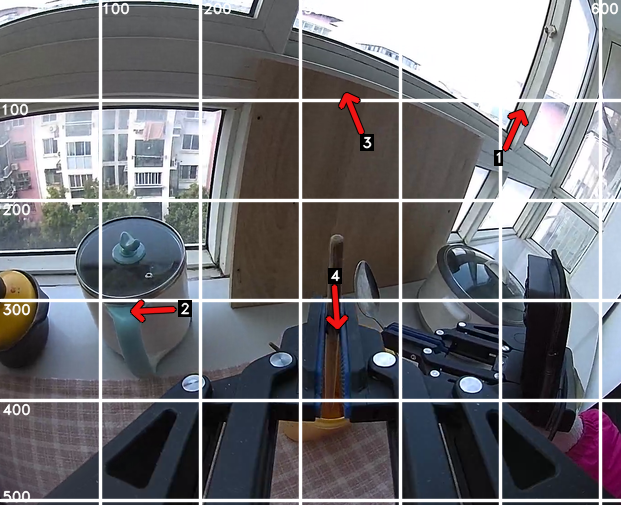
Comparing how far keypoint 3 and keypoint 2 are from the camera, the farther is keypoint 3.
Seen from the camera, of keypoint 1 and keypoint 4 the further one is keypoint 1.
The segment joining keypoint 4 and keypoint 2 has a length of 27 cm.
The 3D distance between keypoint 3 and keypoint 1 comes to 78 cm.
